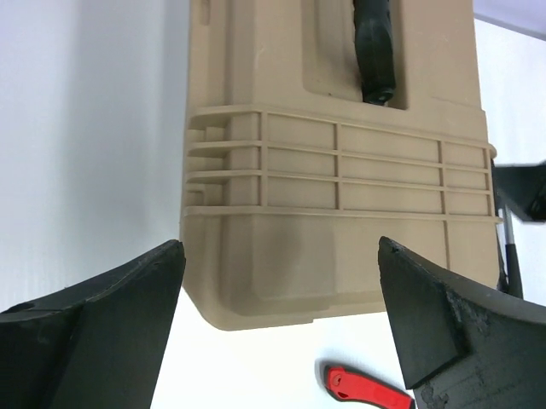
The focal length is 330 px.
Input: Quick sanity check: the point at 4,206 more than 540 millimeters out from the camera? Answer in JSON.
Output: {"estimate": false}
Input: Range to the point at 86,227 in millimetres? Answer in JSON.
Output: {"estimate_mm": 330}
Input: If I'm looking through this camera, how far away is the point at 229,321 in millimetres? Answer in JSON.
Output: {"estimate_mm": 179}
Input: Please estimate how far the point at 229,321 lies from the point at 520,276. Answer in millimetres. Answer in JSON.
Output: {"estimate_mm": 608}
